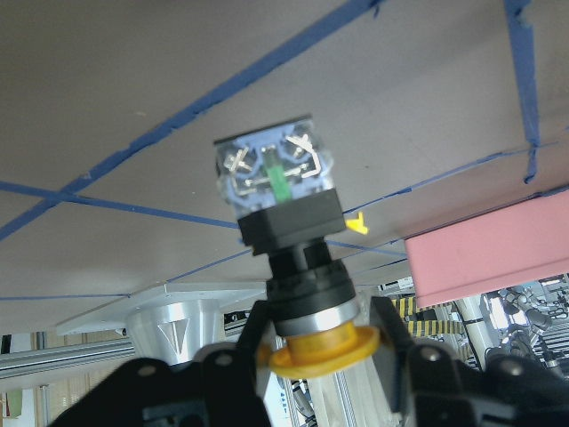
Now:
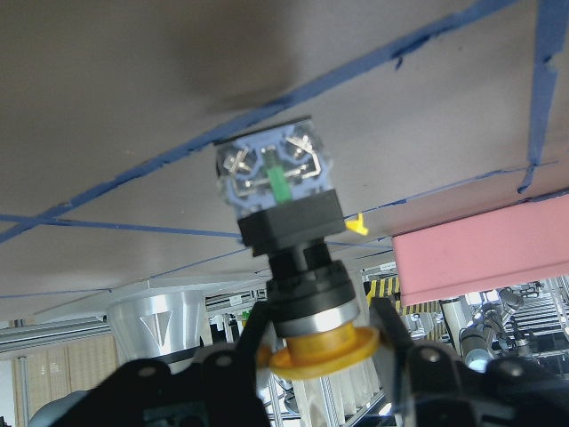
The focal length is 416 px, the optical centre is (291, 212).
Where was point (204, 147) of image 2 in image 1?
[208, 109]
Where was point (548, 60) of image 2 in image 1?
[518, 12]
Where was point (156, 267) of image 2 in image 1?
[172, 267]
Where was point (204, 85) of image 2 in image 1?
[203, 36]
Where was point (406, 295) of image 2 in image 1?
[420, 297]
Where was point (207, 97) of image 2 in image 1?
[207, 50]
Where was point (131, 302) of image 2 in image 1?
[149, 310]
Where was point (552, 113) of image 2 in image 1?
[538, 79]
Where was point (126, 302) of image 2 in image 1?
[145, 309]
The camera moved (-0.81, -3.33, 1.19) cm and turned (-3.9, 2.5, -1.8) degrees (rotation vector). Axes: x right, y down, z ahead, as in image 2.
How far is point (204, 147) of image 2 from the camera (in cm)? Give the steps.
Match in image 1: (208, 109)
Lens distortion: small
With the camera's turn undone = (208, 109) rotated by (3.9, -2.5, 1.8) degrees = (191, 74)
Shift in y = 74 − 147 = -73 px
Pixels from centre = 74 − 212 = -138 px
Depth = (focal length × move down − pixels from centre × move ahead) / shift = (416 × (-3.33) − (-138) × 1.19) / (-73) = (-1385.28 − (-164.22)) / (-73) = -1221.06 / (-73) = 16.7 cm
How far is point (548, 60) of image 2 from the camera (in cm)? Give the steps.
Match in image 1: (518, 12)
Lens distortion: small
With the camera's turn undone = (518, 12) rotated by (3.9, -2.5, 1.8) degrees = (509, -12)
Shift in y = -12 − 60 = -72 px
Pixels from centre = -12 − 212 = -224 px
Depth = (focal length × move down − pixels from centre × move ahead) / shift = (416 × (-3.33) − (-224) × 1.19) / (-72) = (-1385.28 − (-266.56)) / (-72) = -1118.72 / (-72) = 15.5 cm
